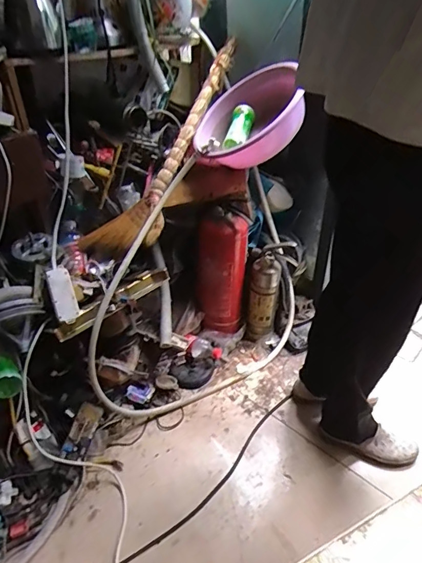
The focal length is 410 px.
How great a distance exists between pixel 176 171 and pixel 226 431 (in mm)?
747

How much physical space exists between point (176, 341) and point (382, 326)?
1.883ft

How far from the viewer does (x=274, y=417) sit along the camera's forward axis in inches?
44.85

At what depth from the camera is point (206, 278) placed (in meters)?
1.240

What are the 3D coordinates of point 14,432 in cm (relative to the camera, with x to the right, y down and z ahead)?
(-46.9, 35.9, 97.5)

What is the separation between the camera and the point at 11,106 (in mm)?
1020

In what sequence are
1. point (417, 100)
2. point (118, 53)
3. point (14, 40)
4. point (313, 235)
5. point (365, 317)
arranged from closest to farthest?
point (417, 100) < point (365, 317) < point (14, 40) < point (118, 53) < point (313, 235)

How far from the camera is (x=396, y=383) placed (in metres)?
1.243

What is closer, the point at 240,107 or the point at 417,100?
the point at 417,100

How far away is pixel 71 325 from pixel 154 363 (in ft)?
0.990

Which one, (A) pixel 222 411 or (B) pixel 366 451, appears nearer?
(B) pixel 366 451

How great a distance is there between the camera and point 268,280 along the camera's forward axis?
125.2 cm

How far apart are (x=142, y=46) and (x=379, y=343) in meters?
1.056

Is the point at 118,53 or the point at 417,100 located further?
the point at 118,53

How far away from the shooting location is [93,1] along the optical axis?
106.4 centimetres

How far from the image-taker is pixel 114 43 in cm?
119.2

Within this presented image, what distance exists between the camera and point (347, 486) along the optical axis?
98.3cm

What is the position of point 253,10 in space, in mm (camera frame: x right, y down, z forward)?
(129, -817, 1236)

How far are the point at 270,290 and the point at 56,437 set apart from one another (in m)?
0.720

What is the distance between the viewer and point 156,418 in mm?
1128

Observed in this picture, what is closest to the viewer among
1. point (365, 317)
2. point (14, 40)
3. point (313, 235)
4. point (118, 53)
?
point (365, 317)

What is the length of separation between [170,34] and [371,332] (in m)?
1.075

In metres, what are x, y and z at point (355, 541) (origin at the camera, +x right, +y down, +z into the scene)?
(0.160, 0.287, 0.452)
